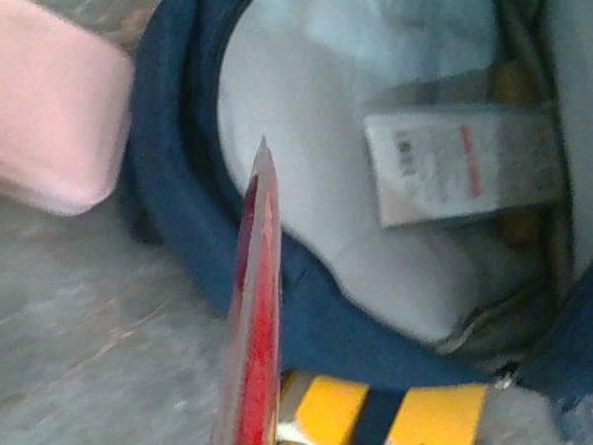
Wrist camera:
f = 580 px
**Question:** Would the spot at x=541, y=248 be farther from the viewpoint than the spot at x=337, y=432?
**Answer:** Yes.

**Question:** Given the spot at x=480, y=344 and the spot at x=73, y=57, return the one farther from the camera.
**Answer:** The spot at x=480, y=344.

**Question:** What's the length of the vector from the spot at x=480, y=344 to the spot at x=73, y=57?
**Answer:** 28.2cm.

**Question:** Which has the larger distance to the camera, the spot at x=428, y=391 or the spot at x=21, y=416?
**Answer:** The spot at x=428, y=391.

**Question:** What depth does the camera see the spot at x=49, y=296 at?
**Answer:** 26.8cm.

